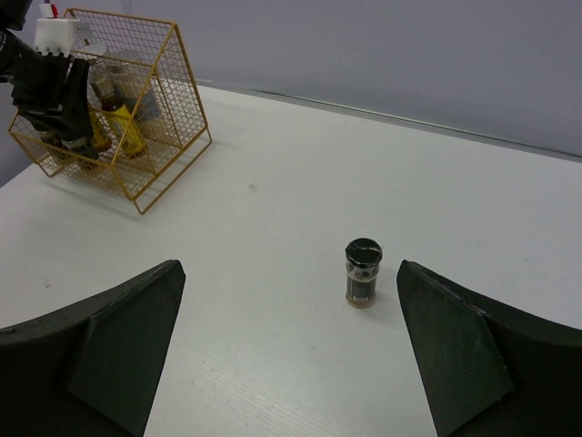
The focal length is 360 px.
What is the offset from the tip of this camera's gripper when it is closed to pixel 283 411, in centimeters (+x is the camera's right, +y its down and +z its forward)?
(-0.5, 19.7, 25.0)

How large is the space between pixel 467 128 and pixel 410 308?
0.695 meters

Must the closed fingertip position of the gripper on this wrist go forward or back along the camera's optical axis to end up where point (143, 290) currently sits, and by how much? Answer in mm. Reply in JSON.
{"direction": "back", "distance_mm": 37}

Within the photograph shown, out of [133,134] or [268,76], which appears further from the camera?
[268,76]

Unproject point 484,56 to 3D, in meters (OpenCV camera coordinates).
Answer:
(0.332, -0.271, 0.599)

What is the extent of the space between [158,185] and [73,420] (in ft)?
2.042

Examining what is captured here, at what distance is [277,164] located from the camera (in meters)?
0.668

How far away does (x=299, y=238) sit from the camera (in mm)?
553

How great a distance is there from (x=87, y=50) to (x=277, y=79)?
39.4 cm

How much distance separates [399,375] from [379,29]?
0.573 meters

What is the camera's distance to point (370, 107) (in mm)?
780

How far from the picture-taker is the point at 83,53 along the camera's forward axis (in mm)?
608

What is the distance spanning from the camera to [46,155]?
2.254 feet

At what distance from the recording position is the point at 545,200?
1.817 ft

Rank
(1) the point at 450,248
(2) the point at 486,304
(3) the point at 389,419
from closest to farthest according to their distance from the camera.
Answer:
(2) the point at 486,304 → (3) the point at 389,419 → (1) the point at 450,248

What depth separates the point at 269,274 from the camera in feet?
1.695

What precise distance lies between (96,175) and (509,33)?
762 mm

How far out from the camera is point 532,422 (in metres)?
0.067

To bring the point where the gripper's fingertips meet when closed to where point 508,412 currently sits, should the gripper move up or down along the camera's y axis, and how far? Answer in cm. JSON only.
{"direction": "down", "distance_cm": 1.8}

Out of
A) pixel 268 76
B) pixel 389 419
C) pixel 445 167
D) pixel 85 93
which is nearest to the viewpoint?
pixel 389 419

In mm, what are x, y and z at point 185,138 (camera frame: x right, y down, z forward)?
(-209, -161, 735)

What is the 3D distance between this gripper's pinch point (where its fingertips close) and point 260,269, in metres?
0.380

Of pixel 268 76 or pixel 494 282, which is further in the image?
pixel 268 76

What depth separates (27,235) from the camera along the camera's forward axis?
2.006ft

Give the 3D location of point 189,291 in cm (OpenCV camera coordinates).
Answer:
(-14.0, 10.6, 50.9)

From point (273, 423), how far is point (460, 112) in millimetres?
634

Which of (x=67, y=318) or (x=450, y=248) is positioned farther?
(x=450, y=248)
